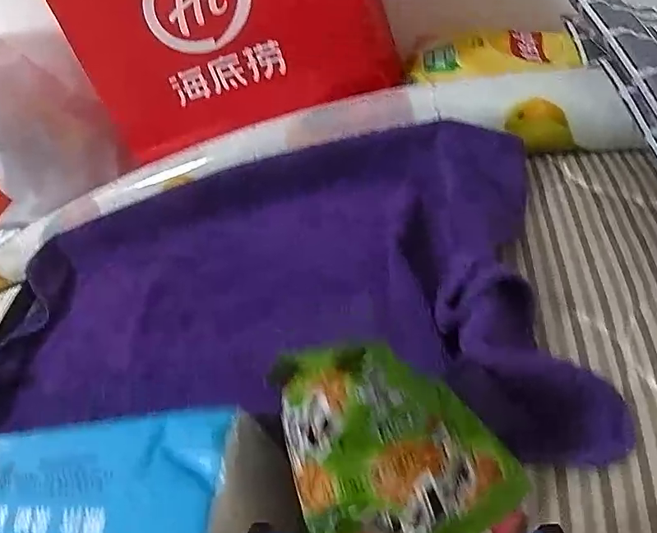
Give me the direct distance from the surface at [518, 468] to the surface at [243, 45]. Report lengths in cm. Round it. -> 33 centimetres
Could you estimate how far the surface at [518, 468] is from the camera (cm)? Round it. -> 13 centimetres
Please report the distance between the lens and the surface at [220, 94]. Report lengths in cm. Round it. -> 38 centimetres
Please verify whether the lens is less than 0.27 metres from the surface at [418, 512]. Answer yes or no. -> Yes
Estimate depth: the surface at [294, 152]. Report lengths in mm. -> 332 millimetres
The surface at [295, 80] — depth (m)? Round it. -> 0.36 metres
